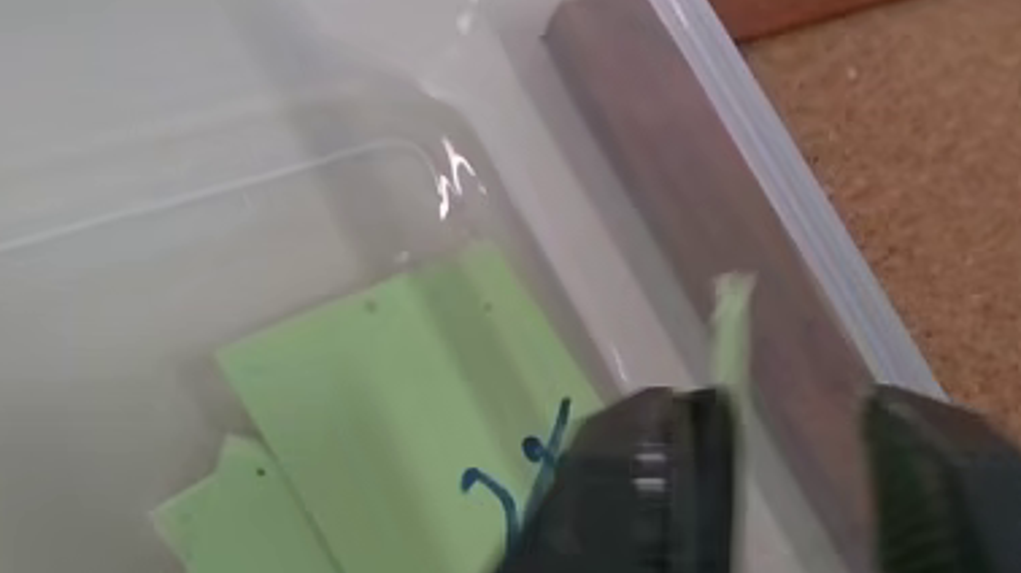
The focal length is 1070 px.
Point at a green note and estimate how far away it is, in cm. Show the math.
Location: (417, 404)
Opposite edges: (316, 521), (577, 364)
Size in pixels = √((577 - 316)² + (521 - 364)²) = 305 px
True size ≈ 4.8 cm
Depth = focal length × true size / size in pixels = 1070 × 4.8 / 305 = 16.8 cm
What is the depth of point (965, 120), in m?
0.235
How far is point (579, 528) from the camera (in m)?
0.073
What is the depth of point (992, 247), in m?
0.223
